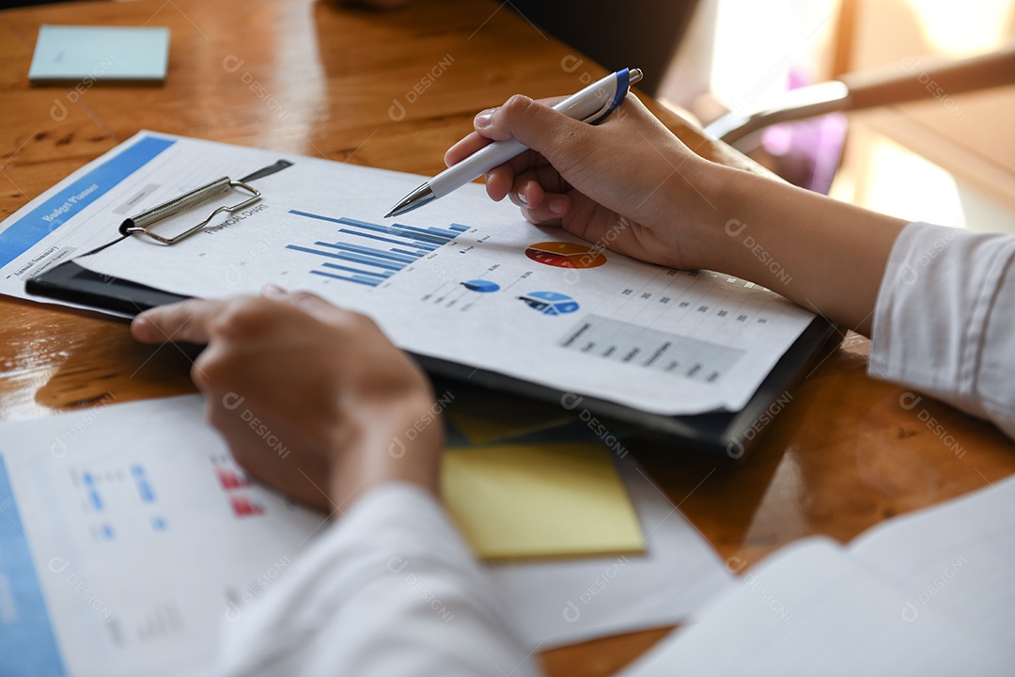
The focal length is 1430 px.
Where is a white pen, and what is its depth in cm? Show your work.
Pixel: (507, 149)
Edges: (384, 216), (641, 74)
Size in the image = sqrt((641 - 384)^2 + (216 - 74)^2) = 294 px
True size: about 13.1 cm
Depth = focal length * true size / size in the image = 1430 * 13.1 / 294 = 63.7 cm
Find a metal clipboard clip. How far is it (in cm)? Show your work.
Pixel: (185, 205)
Edges: (121, 232), (253, 187)
Size in the image = sqrt((253 - 121)^2 + (232 - 187)^2) = 139 px
True size: about 6.1 cm
Depth = focal length * true size / size in the image = 1430 * 6.1 / 139 = 62.8 cm
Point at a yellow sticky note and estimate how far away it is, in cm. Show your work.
Pixel: (539, 501)
Edges: (442, 485), (636, 515)
Size in the image = sqrt((636 - 442)^2 + (515 - 485)^2) = 196 px
True size: about 6.9 cm
Depth = focal length * true size / size in the image = 1430 * 6.9 / 196 = 50.3 cm
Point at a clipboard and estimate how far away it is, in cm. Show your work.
Pixel: (585, 410)
Edges: (25, 282), (774, 417)
Size in the image = sqrt((774 - 25)^2 + (417 - 282)^2) = 761 px
True size: about 28.2 cm
Depth = focal length * true size / size in the image = 1430 * 28.2 / 761 = 53.0 cm
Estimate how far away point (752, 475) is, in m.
0.522
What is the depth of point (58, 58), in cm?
83.5
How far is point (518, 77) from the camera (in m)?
0.844
